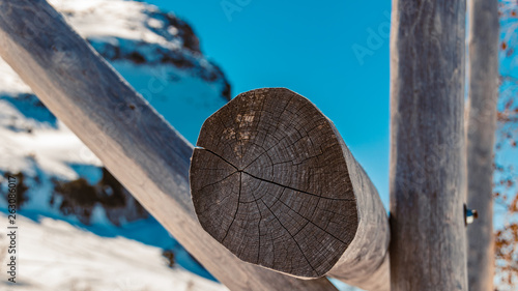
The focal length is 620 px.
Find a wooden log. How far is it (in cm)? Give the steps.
Pixel: (288, 192)
Edge pixels: (209, 117), (387, 285)
Apparent size = √((387 - 209)² + (285 - 117)²) = 245 px
True size ≈ 25.0 cm
Depth = focal length × true size / apparent size = 620 × 25.0 / 245 = 63.3 cm
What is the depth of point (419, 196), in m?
0.779
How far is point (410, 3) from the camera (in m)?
0.796
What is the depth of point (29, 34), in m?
0.739
